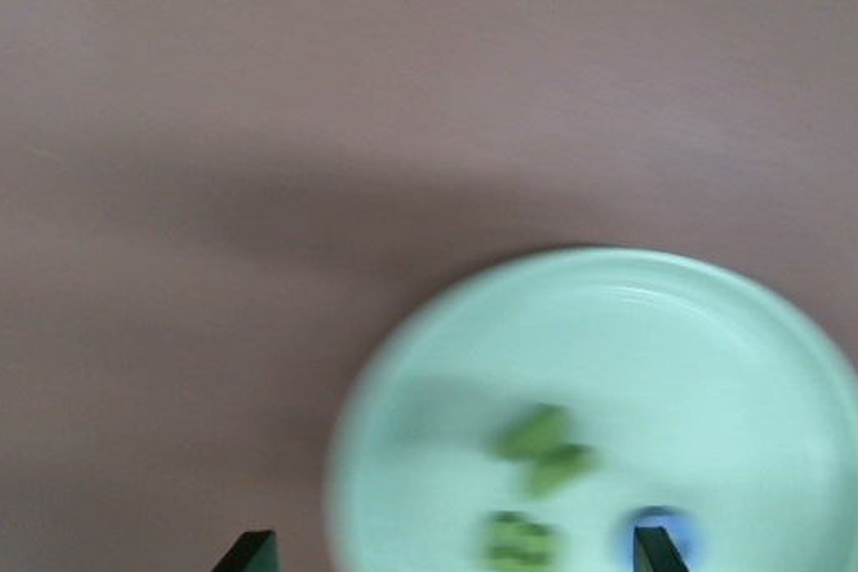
Q: Along the line the hand is pointing, how far ahead of the fingertips does the mint green plate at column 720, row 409 lie in inches?
A: Around 3.2 inches forward.
Q: Which direction, left or right, aligns the end effector with the mint green plate?
A: Right, I think.
Q: Going by the picture from the wrist, should the gripper shift up or shift down to point at the mint green plate?
A: Nudge it up.
